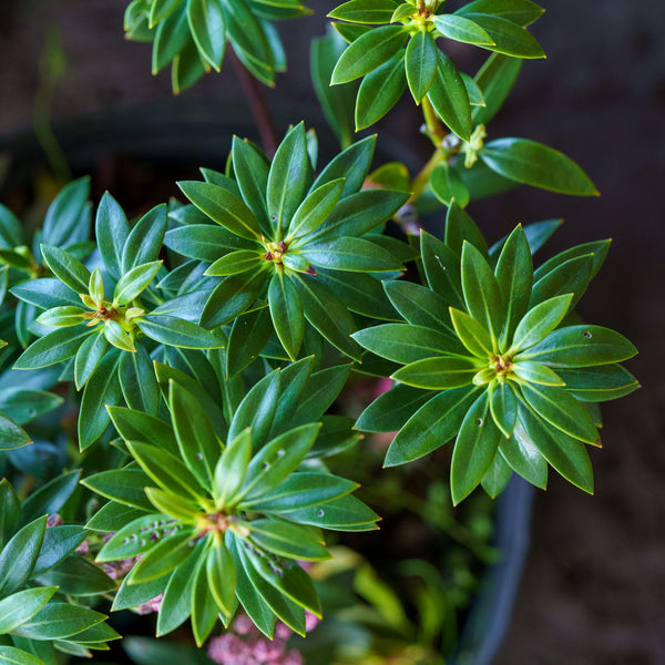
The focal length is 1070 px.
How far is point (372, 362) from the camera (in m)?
0.483
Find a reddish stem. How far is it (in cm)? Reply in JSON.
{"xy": [256, 104], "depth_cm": 60.2}
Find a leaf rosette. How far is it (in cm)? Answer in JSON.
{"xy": [495, 361], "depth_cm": 45.4}
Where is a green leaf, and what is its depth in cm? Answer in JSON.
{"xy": [333, 93], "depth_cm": 62.2}
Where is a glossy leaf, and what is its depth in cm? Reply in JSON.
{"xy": [536, 166], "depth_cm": 51.0}
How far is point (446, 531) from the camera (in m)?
0.758
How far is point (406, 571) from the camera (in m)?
0.765
